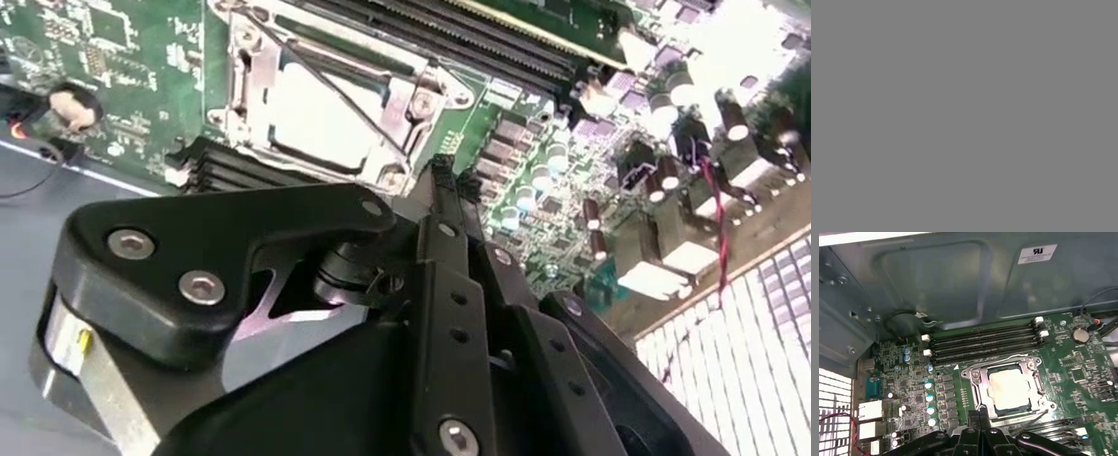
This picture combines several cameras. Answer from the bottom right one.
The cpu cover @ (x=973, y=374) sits 22 cm from the camera.
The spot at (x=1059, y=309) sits 26 cm from the camera.
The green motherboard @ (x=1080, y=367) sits 23 cm from the camera.
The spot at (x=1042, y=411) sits 21 cm from the camera.
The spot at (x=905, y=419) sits 21 cm from the camera.
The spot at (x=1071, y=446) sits 19 cm from the camera.
